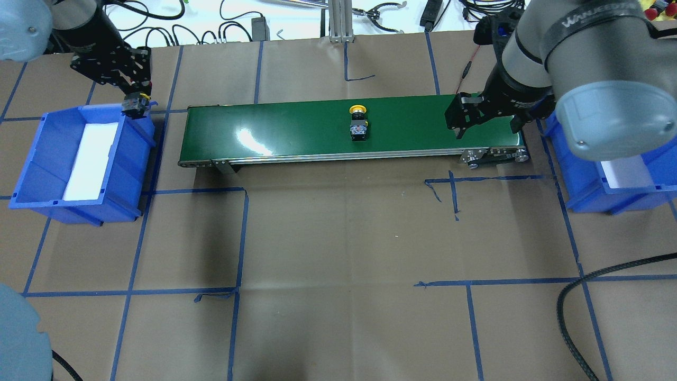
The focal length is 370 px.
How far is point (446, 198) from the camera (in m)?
0.861
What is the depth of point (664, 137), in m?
0.288
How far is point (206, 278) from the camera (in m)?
0.807
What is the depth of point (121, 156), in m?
0.828
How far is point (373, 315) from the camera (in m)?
0.758
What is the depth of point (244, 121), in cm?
89.8
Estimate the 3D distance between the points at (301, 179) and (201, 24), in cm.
73.5
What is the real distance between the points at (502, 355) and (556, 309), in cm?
14.8
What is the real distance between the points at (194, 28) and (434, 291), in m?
1.109
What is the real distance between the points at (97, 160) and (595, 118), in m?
1.015
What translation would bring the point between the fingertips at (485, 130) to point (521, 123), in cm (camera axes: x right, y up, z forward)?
4.2, 0.5, -3.6
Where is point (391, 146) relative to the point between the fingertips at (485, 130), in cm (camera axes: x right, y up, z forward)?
-12.2, 0.0, 23.1
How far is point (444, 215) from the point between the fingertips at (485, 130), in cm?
27.8
